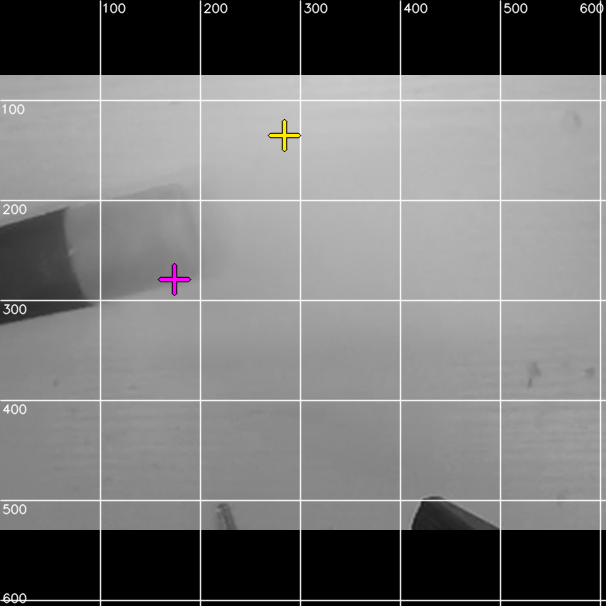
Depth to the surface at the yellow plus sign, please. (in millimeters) 212mm
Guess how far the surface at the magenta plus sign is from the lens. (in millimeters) 209mm
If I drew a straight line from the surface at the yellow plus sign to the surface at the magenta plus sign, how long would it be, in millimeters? 47mm
